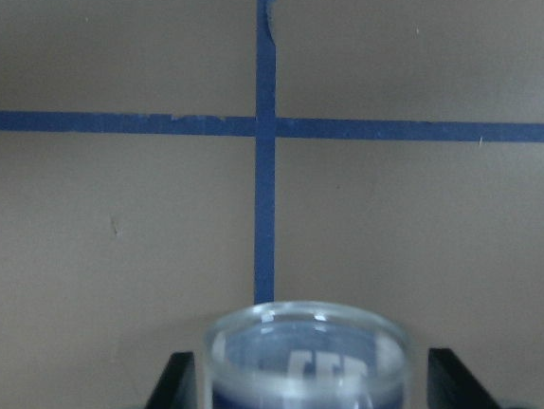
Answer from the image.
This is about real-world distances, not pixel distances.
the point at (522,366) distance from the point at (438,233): 0.081 m
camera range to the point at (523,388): 0.221 m
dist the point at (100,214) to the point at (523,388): 0.228 m
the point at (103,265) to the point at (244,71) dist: 0.117 m
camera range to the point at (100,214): 0.213 m
